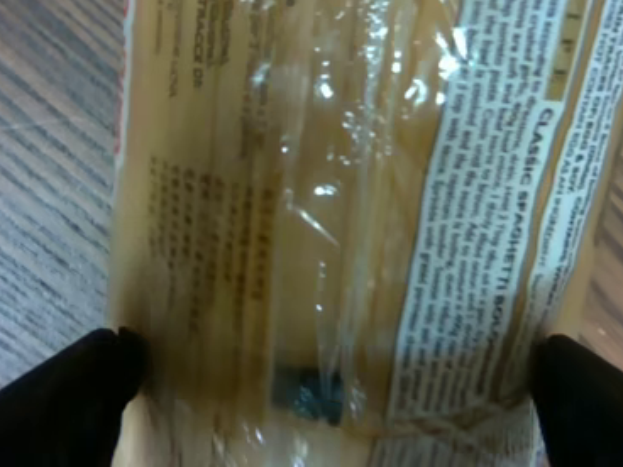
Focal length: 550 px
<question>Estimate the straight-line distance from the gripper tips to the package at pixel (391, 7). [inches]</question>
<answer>Right now, the package at pixel (391, 7) is 2.4 inches from the gripper tips.</answer>
